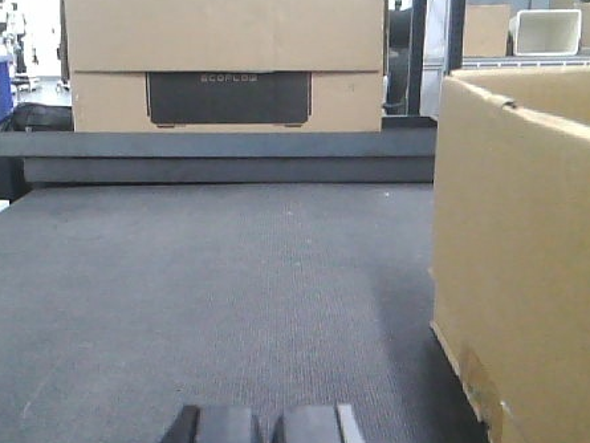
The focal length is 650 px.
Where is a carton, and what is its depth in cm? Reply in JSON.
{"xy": [220, 55], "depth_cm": 93.8}
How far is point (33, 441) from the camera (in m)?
0.384
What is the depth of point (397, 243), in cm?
71.8
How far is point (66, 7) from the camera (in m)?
0.921
